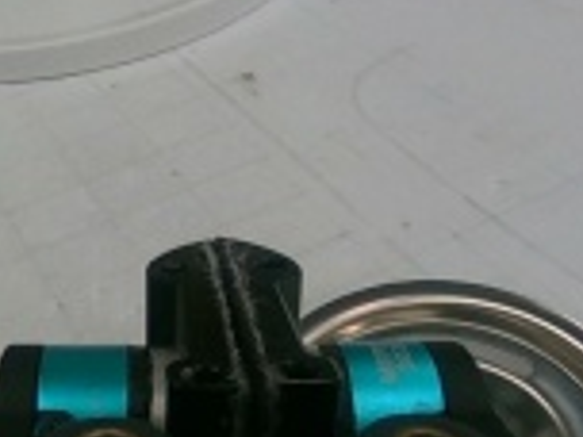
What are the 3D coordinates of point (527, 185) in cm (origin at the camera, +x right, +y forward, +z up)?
(5.8, 22.7, 0.8)

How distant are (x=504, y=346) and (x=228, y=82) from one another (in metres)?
0.14

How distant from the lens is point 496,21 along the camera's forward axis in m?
0.29

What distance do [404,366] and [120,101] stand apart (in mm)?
203

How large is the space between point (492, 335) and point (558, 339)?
1.1 cm

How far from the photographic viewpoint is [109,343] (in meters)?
0.19

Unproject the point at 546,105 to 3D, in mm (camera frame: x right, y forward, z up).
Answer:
(69, 253, 31)

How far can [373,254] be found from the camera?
0.682ft

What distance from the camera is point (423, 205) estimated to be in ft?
0.73

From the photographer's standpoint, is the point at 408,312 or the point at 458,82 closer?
the point at 408,312

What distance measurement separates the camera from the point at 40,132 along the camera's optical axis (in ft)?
0.84

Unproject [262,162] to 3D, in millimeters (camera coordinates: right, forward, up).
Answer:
(-9, 237, 15)

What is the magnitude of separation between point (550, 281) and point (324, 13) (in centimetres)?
14.2

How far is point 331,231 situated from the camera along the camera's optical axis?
0.705 ft

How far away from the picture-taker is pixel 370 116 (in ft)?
0.83

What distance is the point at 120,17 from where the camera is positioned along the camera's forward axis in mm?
286

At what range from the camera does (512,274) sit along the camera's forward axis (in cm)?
20.2

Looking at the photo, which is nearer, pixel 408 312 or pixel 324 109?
pixel 408 312

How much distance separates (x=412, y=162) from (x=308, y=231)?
3.8 centimetres
